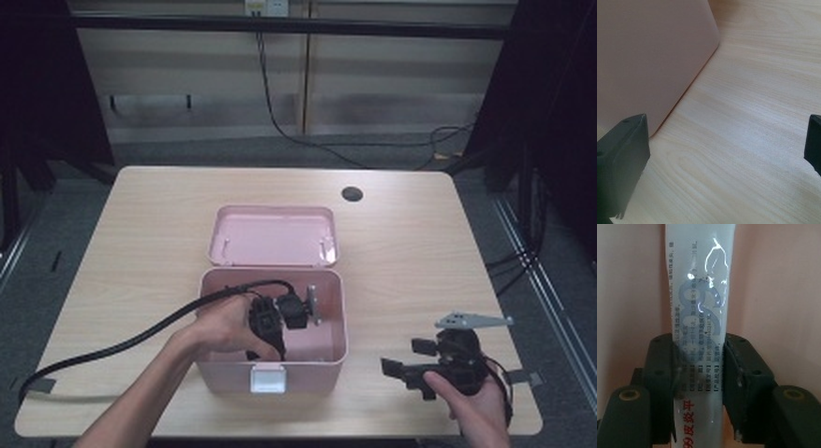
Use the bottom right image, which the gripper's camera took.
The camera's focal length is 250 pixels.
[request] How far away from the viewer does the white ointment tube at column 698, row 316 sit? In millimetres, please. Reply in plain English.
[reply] The white ointment tube at column 698, row 316 has a depth from the camera of 92 millimetres.
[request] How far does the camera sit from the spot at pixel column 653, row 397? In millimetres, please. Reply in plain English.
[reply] Seen from the camera, the spot at pixel column 653, row 397 lies at a depth of 74 millimetres.
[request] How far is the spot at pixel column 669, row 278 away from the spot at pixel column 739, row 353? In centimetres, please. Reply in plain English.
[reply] The estimated distance from the spot at pixel column 739, row 353 to the spot at pixel column 669, row 278 is 3.6 centimetres.
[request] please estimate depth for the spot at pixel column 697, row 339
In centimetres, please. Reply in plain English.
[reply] In this image, the depth of the spot at pixel column 697, row 339 is roughly 9.3 centimetres.
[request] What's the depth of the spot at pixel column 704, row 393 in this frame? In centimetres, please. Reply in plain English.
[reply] From where the picture was taken, the spot at pixel column 704, row 393 is about 9.7 centimetres away.
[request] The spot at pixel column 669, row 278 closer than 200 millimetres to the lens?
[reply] yes
